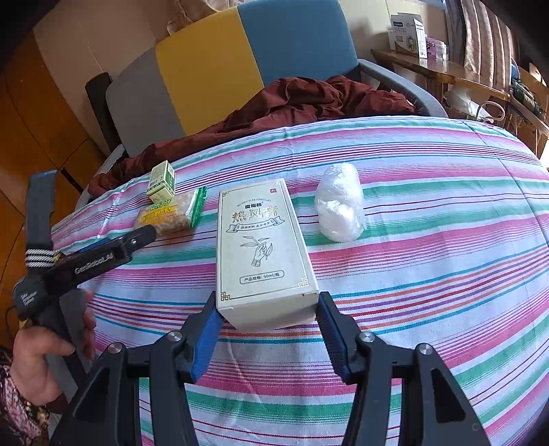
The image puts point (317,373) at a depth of twelve centimetres.
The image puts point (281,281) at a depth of ten centimetres.
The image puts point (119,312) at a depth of eighteen centimetres.
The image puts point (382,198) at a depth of eighteen centimetres.
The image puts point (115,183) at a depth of forty-eight centimetres.
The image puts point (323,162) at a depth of twenty-two centimetres.
